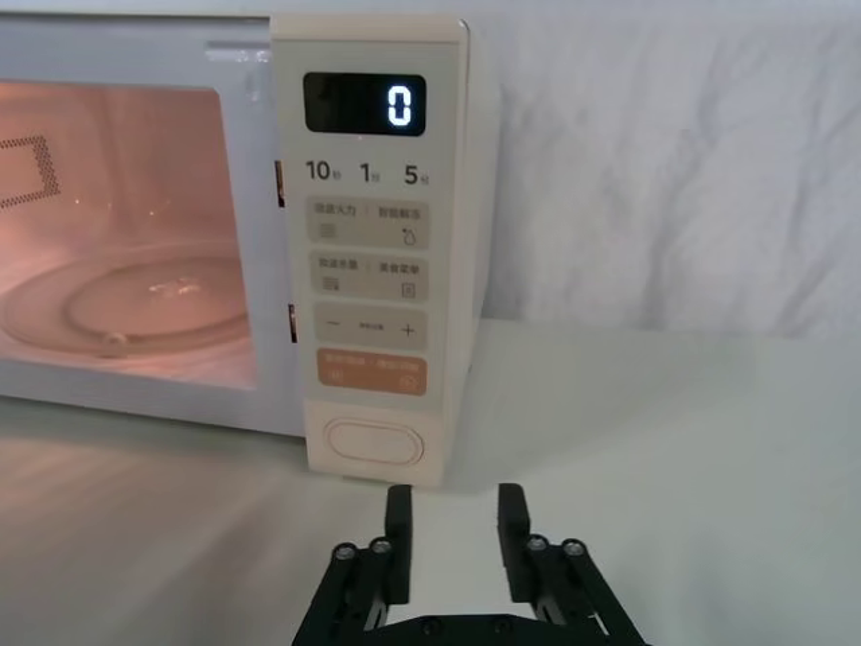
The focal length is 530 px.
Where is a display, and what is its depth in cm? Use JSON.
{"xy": [363, 104], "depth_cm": 22.0}
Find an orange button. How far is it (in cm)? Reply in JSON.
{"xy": [371, 372], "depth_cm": 27.7}
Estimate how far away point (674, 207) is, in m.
0.555
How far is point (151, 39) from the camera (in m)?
0.223
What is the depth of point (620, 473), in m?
0.343
